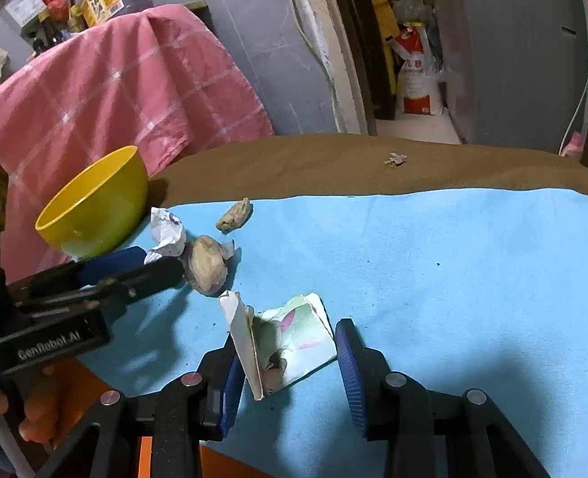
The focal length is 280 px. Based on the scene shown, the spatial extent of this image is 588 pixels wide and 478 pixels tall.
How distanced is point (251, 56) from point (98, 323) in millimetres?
607

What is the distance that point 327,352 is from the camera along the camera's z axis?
0.11 metres

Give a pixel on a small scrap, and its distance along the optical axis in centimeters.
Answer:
[395,159], 16.1 centimeters

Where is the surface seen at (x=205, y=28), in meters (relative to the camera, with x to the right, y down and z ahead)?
(-0.163, -0.402, 0.393)

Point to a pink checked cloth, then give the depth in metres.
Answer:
(111, 95), 0.290 metres

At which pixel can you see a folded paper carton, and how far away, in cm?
(287,343), 11.2 cm

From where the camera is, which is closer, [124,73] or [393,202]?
[393,202]

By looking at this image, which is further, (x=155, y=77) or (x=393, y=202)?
(x=155, y=77)

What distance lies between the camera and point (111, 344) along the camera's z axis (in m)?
0.15

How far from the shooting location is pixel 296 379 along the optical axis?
0.10 m

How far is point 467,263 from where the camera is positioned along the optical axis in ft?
0.34

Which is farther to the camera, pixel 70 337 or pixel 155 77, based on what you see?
pixel 155 77

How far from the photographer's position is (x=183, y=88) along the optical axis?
0.40 m

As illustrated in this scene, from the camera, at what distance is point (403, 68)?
1.12m

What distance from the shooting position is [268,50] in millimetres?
491

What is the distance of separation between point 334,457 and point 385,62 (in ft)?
4.74

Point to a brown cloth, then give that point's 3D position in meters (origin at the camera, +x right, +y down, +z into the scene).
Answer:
(337,163), at (0.029, -0.051, 0.181)

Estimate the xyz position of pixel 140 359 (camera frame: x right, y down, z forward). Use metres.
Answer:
(-0.091, 0.070, 0.135)

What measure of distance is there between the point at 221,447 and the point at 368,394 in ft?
0.24

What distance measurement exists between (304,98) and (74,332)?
1.986 feet

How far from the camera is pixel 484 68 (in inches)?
23.35
